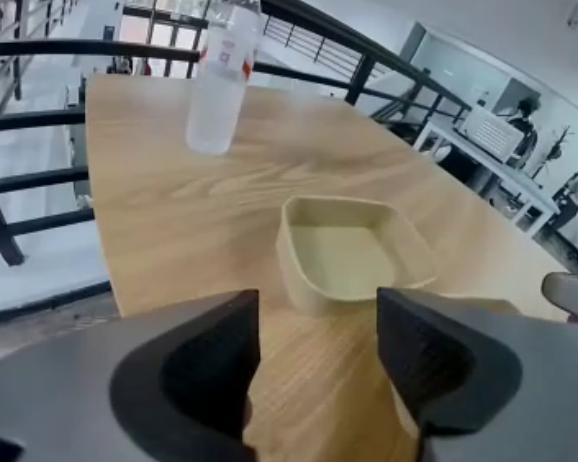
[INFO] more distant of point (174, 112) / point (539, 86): Point (539, 86).
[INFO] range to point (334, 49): 485 centimeters.
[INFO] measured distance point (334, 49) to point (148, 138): 636 centimeters.
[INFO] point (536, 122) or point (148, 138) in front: Point (148, 138).
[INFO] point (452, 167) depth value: 245 centimeters.
